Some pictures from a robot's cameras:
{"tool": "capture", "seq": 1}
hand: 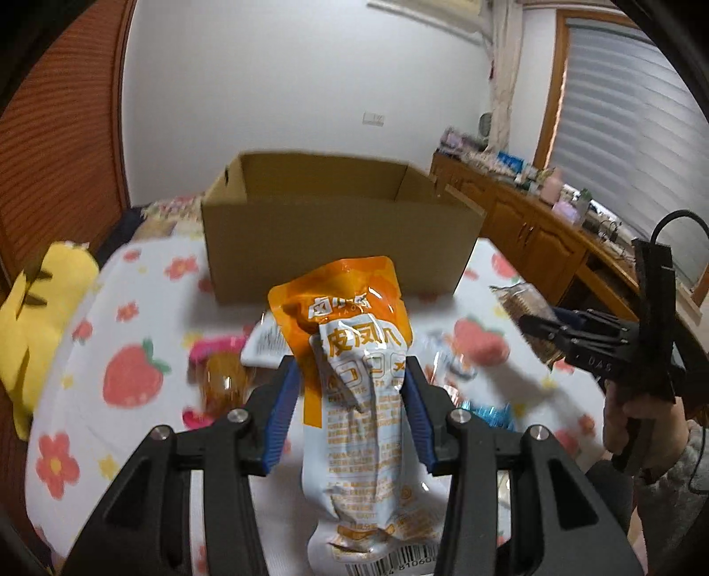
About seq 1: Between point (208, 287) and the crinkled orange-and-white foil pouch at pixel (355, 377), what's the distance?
0.269 m.
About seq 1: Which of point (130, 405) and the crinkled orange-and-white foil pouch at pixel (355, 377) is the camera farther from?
Point (130, 405).
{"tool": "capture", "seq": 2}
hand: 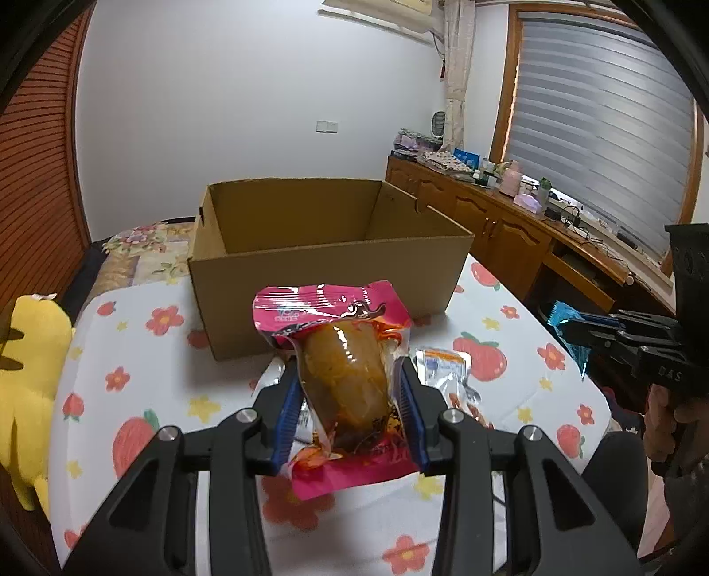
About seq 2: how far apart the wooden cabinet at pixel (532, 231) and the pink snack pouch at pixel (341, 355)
1.445 m.
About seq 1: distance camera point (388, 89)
1.630 m.
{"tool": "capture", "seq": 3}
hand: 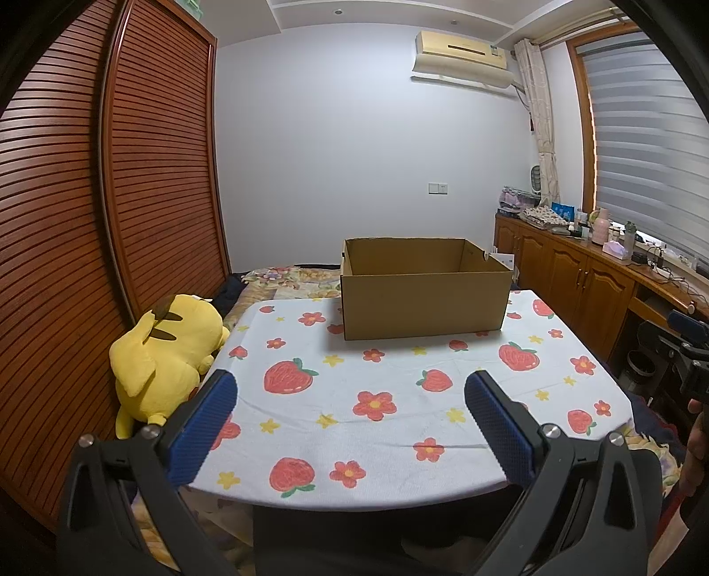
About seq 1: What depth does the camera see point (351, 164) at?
0.434 m.
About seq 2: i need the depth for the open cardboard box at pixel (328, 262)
0.232 m.
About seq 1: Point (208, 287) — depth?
0.302 m.
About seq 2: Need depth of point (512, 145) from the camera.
1.510 m.
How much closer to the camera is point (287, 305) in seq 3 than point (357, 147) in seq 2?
1.378 m.
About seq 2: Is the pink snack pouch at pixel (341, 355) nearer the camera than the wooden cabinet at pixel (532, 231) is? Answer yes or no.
Yes.
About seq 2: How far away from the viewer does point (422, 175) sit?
1.829 m.
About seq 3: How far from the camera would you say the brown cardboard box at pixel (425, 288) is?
0.427 m.
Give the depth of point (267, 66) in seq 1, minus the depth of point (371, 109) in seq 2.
-0.501 m.
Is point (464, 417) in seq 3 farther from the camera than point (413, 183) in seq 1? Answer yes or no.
No.
